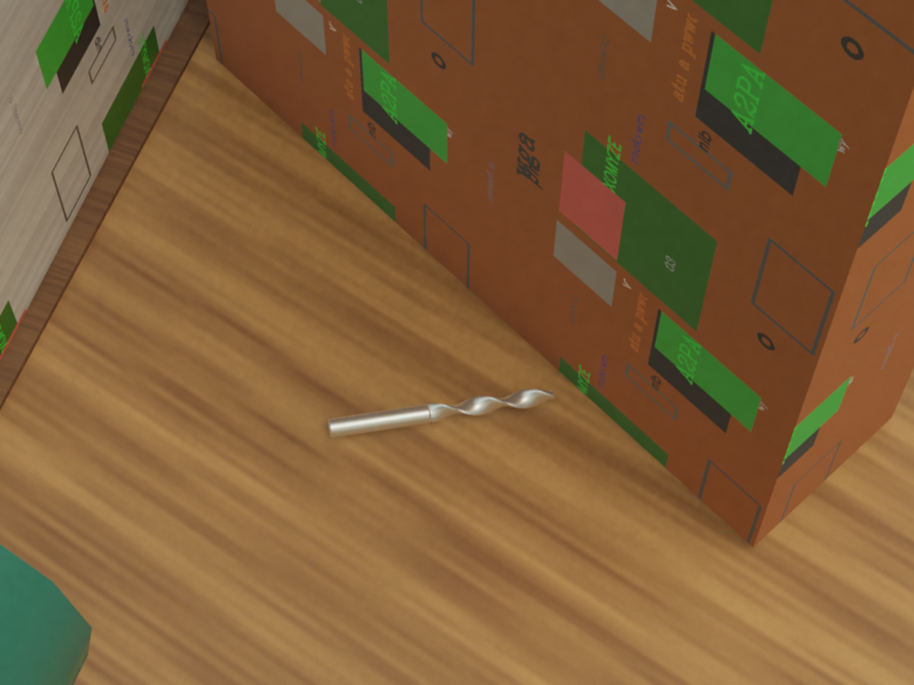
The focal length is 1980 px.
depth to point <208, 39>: 56.9 centimetres.
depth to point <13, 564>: 25.9 centimetres.
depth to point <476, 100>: 45.2 centimetres.
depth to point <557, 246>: 46.9 centimetres.
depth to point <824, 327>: 39.6 centimetres.
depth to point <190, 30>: 56.8 centimetres.
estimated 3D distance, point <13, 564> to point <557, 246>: 23.1 centimetres.
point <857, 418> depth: 47.8 centimetres.
